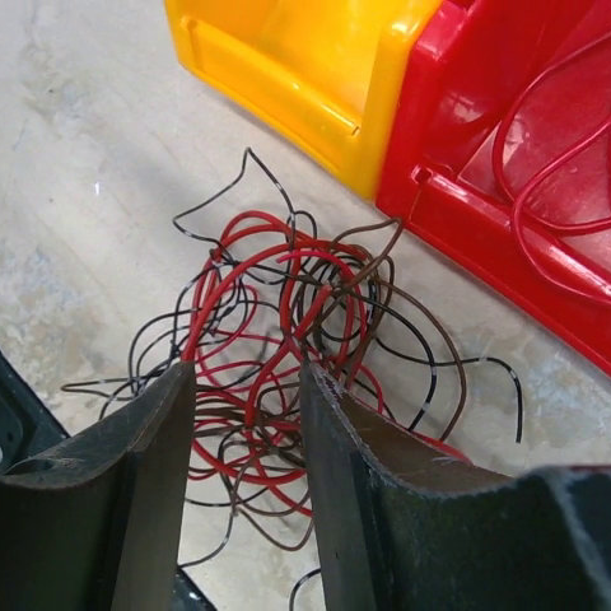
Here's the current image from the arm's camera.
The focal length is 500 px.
<question>On which side, left or right, of the fingers is the yellow bin at [290, 77]?</question>
<answer>Right.</answer>
<question>In gripper-forward terms, how far away is the yellow bin at [290, 77] from the tips?</question>
<answer>4.2 inches.</answer>
